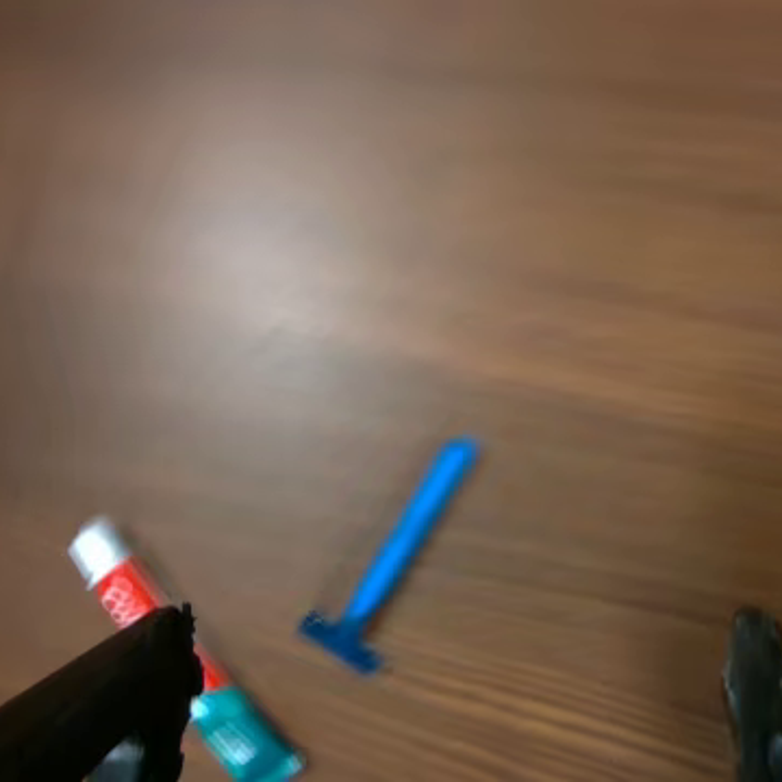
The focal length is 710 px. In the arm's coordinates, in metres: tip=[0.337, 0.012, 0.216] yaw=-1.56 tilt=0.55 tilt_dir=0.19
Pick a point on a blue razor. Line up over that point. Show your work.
Blue razor: pixel (335, 633)
Where the gripper would land: (514, 510)
Offset right in the picture ≈ -0.079 m
Offset up in the picture ≈ -0.054 m
Picture right, in the arm's axes = (cos(yaw), sin(yaw)) = (cos(-1.56), sin(-1.56)) = (0.011, -1.000)
Picture up, in the arm's axes = (-sin(yaw), cos(yaw)) = (1.000, 0.011)
Move = offset right * picture right + offset up * picture up = -0.079 * (0.011, -1.000) + (-0.054) * (1.000, 0.011) = (-0.055, 0.078) m
Goal = tip + move = (0.337, 0.012) + (-0.055, 0.078) = (0.282, 0.090) m
Distance to move = sqrt((-0.055)^2 + 0.078^2) = 0.095 m
Lined up already (within 0.02 m)? 0.095 >= 0.02, so no
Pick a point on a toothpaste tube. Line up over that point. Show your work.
Toothpaste tube: pixel (229, 709)
Where the gripper would land: (514, 510)
Offset right in the picture ≈ -0.127 m
Offset up in the picture ≈ -0.090 m
Picture right, in the arm's axes = (cos(yaw), sin(yaw)) = (cos(-1.56), sin(-1.56)) = (0.011, -1.000)
Picture up, in the arm's axes = (-sin(yaw), cos(yaw)) = (1.000, 0.011)
Move = offset right * picture right + offset up * picture up = -0.127 * (0.011, -1.000) + (-0.090) * (1.000, 0.011) = (-0.091, 0.126) m
Goal = tip + move = (0.337, 0.012) + (-0.091, 0.126) = (0.246, 0.138) m
Distance to move = sqrt((-0.091)^2 + 0.126^2) = 0.155 m
Lined up already (within 0.02 m)? 0.155 >= 0.02, so no
